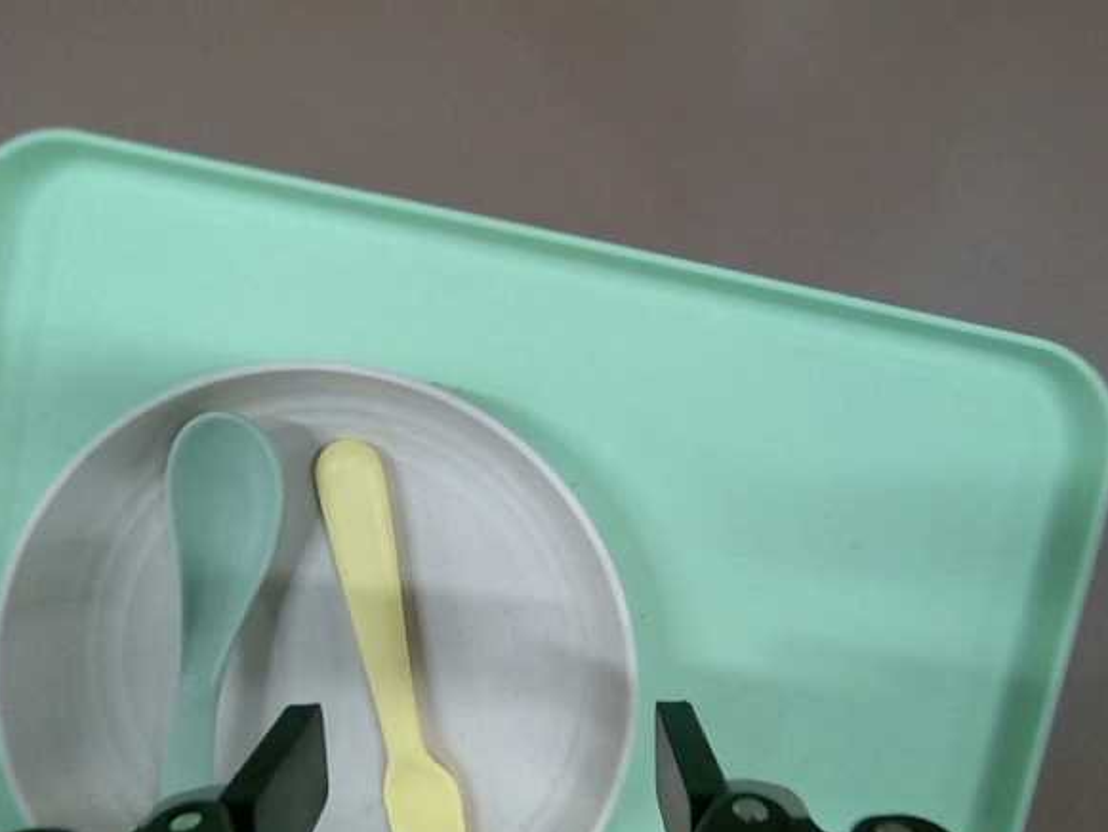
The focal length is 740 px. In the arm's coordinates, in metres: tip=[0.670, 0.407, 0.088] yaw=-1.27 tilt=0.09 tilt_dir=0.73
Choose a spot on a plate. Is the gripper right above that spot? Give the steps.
Plate: pixel (515, 628)
Spot straight below the gripper: (513, 630)
Gap right in the picture ≈ 0.000 m
Gap up in the picture ≈ 0.001 m
Picture right, in the arm's axes = (cos(yaw), sin(yaw)) = (cos(-1.27), sin(-1.27)) = (0.296, -0.955)
Picture up, in the arm's axes = (-sin(yaw), cos(yaw)) = (0.955, 0.296)
Move = gap right × picture right + gap up × picture up = 0.000 × (0.296, -0.955) + 0.001 × (0.955, 0.296) = (0.001, 0.000) m
Goal = tip + move = (0.670, 0.407) + (0.001, 0.000) = (0.671, 0.407) m
Distance to move = √(0.001² + 0.000²) = 0.001 m
Lined up (within 0.02 m)? 0.001 < 0.02, so yes
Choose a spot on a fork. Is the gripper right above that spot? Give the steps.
Fork: pixel (397, 668)
Spot straight below the gripper: (513, 630)
Gap right in the picture ≈ -0.037 m
Gap up in the picture ≈ -0.009 m
Picture right, in the arm's axes = (cos(yaw), sin(yaw)) = (cos(-1.27), sin(-1.27)) = (0.296, -0.955)
Picture up, in the arm's axes = (-sin(yaw), cos(yaw)) = (0.955, 0.296)
Move = gap right × picture right + gap up × picture up = -0.037 × (0.296, -0.955) + (-0.009) × (0.955, 0.296) = (-0.020, 0.033) m
Goal = tip + move = (0.670, 0.407) + (-0.020, 0.033) = (0.650, 0.440) m
Distance to move = √((-0.020)² + 0.033²) = 0.039 m
Lined up (within 0.02 m)? 0.039 ≥ 0.02, so no
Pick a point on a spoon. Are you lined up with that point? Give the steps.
Spoon: pixel (214, 556)
Spot straight below the gripper: (513, 630)
Gap right in the picture ≈ -0.093 m
Gap up in the picture ≈ 0.029 m
Picture right, in the arm's axes = (cos(yaw), sin(yaw)) = (cos(-1.27), sin(-1.27)) = (0.296, -0.955)
Picture up, in the arm's axes = (-sin(yaw), cos(yaw)) = (0.955, 0.296)
Move = gap right × picture right + gap up × picture up = -0.093 × (0.296, -0.955) + 0.029 × (0.955, 0.296) = (0.000, 0.097) m
Goal = tip + move = (0.670, 0.407) + (0.000, 0.097) = (0.670, 0.504) m
Distance to move = √(0.000² + 0.097²) = 0.097 m
Lined up (within 0.02 m)? 0.097 ≥ 0.02, so no
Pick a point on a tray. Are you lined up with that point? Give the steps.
Tray: pixel (784, 499)
Spot straight below the gripper: (513, 630)
Gap right in the picture ≈ 0.091 m
Gap up in the picture ≈ 0.043 m
Picture right, in the arm's axes = (cos(yaw), sin(yaw)) = (cos(-1.27), sin(-1.27)) = (0.296, -0.955)
Picture up, in the arm's axes = (-sin(yaw), cos(yaw)) = (0.955, 0.296)
Move = gap right × picture right + gap up × picture up = 0.091 × (0.296, -0.955) + 0.043 × (0.955, 0.296) = (0.068, -0.074) m
Goal = tip + move = (0.670, 0.407) + (0.068, -0.074) = (0.738, 0.333) m
Distance to move = √(0.068² + (-0.074)²) = 0.100 m
Lined up (within 0.02 m)? 0.100 ≥ 0.02, so no
